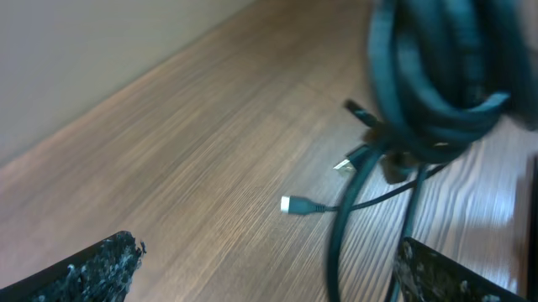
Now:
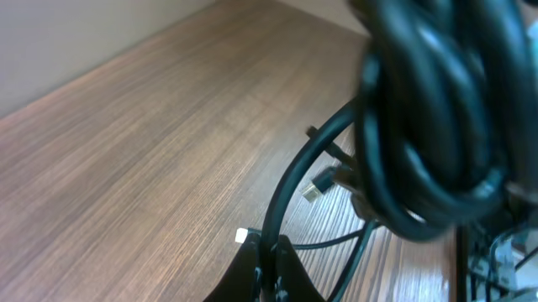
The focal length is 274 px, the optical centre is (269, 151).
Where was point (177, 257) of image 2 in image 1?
[234, 231]
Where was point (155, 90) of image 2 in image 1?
[214, 80]
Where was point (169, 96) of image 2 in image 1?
[226, 86]
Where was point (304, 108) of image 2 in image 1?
[357, 96]
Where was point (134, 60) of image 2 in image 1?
[195, 54]
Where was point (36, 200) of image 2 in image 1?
[119, 176]
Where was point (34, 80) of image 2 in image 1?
[115, 75]
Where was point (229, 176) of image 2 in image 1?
[282, 161]
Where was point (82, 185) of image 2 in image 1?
[154, 165]
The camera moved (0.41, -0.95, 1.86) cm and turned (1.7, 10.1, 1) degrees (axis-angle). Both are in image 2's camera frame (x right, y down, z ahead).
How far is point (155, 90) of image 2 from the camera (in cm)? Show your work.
In image 1: (214, 80)
Lens distortion: small
With the camera's turn undone = (214, 80) rotated by (-1.7, -10.1, -1) degrees = (161, 87)
Disparity in x = 161 - 155 = 6 px, too small to triangulate
Estimated depth ≈ 53.4 cm
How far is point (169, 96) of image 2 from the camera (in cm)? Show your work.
In image 1: (226, 86)
Lens distortion: small
With the camera's turn undone = (226, 86) rotated by (-1.7, -10.1, -1) degrees = (174, 93)
Disparity in x = 174 - 169 = 5 px, too small to triangulate
Estimated depth ≈ 53.0 cm
